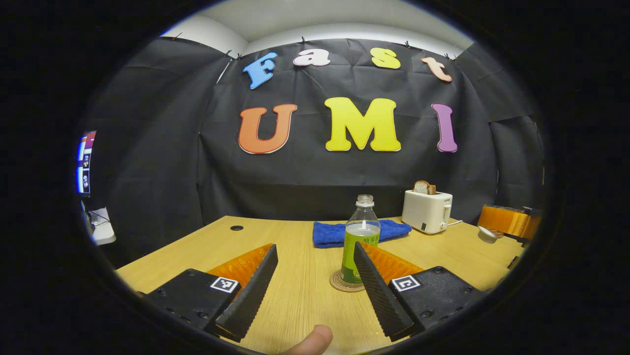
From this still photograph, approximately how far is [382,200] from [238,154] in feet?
2.263

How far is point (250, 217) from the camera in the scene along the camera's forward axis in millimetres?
683

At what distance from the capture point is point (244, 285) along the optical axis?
0.071 m

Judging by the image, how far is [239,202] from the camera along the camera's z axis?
2.232 ft

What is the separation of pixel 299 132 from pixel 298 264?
1.860 ft

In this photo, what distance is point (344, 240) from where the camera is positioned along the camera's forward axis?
9.62 inches

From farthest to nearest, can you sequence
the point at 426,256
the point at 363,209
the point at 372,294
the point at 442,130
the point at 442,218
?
the point at 442,130, the point at 442,218, the point at 426,256, the point at 363,209, the point at 372,294

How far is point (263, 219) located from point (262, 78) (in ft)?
2.862

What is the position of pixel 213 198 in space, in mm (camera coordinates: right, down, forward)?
(-518, 111, 677)

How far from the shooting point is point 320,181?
2.106ft

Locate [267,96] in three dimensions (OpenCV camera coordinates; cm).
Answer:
(-24.9, -48.6, 68.5)

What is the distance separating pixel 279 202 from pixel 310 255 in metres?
0.351

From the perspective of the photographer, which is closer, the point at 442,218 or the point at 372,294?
the point at 372,294

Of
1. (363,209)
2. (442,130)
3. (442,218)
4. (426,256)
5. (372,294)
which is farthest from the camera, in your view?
(442,130)

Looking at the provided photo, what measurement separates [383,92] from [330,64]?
340 millimetres

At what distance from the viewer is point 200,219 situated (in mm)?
633

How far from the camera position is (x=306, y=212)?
0.662m

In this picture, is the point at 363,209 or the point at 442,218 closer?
the point at 363,209

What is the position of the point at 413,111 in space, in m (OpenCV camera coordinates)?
(0.494, -0.389, 0.605)

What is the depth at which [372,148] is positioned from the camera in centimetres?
62.6

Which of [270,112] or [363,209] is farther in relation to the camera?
[270,112]

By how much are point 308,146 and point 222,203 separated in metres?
0.533

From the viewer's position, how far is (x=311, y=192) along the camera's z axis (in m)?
0.648
